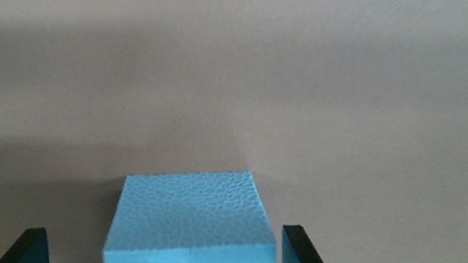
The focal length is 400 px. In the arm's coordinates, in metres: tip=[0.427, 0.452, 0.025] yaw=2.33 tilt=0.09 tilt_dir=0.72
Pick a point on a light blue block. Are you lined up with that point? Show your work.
Light blue block: at (189, 257)
Where the gripper would land: (165, 233)
Offset right in the picture ≈ 0.010 m
Offset up in the picture ≈ 0.012 m (measured in the arm's xy plane; from this camera angle, the point appears below the landing spot)
Picture right, in the arm's axes = (cos(yaw), sin(yaw)) = (cos(2.33), sin(2.33)) = (-0.688, 0.725)
Picture up, in the arm's axes = (-sin(yaw), cos(yaw)) = (-0.725, -0.688)
Move = offset right * picture right + offset up * picture up = 0.010 * (-0.688, 0.725) + 0.012 * (-0.725, -0.688) = (-0.016, -0.001) m
Target = tip + move = (0.427, 0.452) + (-0.016, -0.001) = (0.411, 0.451) m
Length of the move = sqrt((-0.016)^2 + (-0.001)^2) = 0.016 m
Lined up (within 0.02 m)? 0.016 < 0.02, so yes
